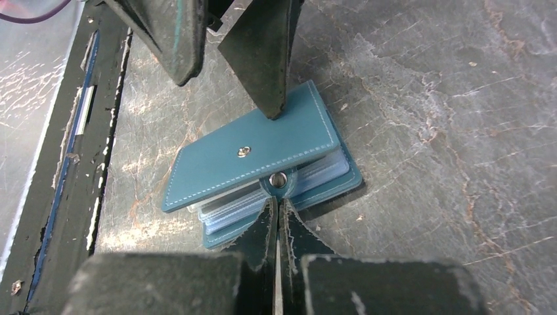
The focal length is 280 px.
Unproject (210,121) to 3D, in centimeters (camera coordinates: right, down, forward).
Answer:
(-5.3, -3.0, 22.8)

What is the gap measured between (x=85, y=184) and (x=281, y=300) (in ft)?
0.92

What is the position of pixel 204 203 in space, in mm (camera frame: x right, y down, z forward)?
(-43, 27, 169)

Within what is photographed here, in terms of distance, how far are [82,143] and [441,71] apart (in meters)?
0.33

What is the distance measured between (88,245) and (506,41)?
13.11 inches

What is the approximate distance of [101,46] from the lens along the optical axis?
34.5 centimetres

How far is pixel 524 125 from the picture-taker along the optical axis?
0.458ft

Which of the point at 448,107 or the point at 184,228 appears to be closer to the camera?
the point at 448,107

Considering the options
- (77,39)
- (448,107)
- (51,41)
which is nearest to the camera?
(448,107)

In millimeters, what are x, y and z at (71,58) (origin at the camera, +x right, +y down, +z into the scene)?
(-265, -129, 362)

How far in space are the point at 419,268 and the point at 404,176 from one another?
135 millimetres

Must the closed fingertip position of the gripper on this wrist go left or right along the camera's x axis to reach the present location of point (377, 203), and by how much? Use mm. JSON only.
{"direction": "right", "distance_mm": 57}

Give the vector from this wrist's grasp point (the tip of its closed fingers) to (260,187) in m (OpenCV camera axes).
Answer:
(-0.008, 0.000, 0.013)

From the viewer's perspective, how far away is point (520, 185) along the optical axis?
133 millimetres

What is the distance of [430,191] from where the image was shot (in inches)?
5.81

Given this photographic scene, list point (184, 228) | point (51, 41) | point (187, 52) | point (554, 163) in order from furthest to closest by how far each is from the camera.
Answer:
1. point (51, 41)
2. point (184, 228)
3. point (554, 163)
4. point (187, 52)

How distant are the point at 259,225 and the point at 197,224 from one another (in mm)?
125

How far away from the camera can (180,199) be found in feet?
0.51

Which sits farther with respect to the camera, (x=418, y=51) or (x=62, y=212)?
(x=62, y=212)

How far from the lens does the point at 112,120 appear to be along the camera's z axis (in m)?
0.29

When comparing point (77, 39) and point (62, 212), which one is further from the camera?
point (77, 39)

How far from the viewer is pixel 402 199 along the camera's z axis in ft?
0.50

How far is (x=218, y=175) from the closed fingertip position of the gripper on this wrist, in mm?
33

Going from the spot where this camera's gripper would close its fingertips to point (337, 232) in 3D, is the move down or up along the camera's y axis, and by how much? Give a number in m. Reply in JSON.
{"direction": "down", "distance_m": 0.025}

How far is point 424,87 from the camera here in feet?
0.55

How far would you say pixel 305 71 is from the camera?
20.5 centimetres

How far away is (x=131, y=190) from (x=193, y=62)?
0.18 m
